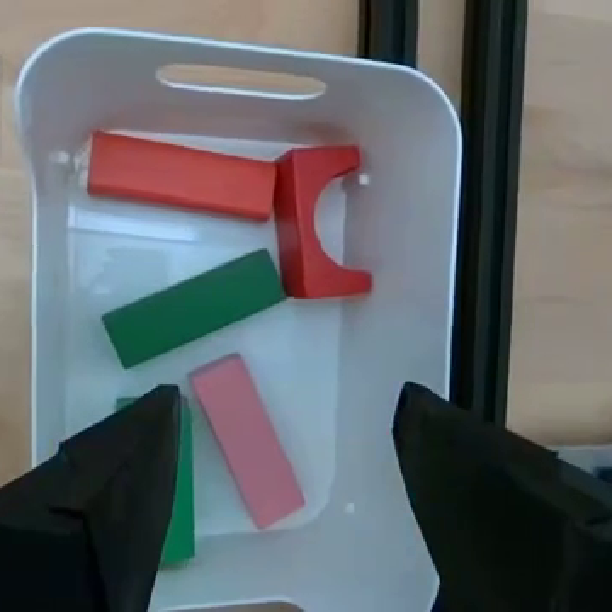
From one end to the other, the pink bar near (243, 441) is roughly 7.7 cm.
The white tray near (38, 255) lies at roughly 18.0 cm from the camera.
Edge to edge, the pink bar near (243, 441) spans 2.5 cm.
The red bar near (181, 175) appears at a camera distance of 22.6 cm.
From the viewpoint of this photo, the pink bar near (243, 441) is 23.7 cm away.
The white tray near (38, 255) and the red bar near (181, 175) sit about 7.2 cm from each other.
